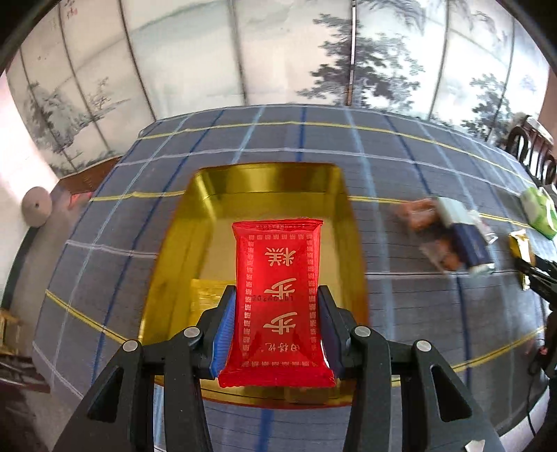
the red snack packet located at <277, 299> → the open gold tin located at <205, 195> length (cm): 20.0
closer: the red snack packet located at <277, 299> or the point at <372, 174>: red snack packet located at <277, 299>
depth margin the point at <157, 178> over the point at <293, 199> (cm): 5.9
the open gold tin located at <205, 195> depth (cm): 26.4
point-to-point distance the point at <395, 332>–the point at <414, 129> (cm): 46.4
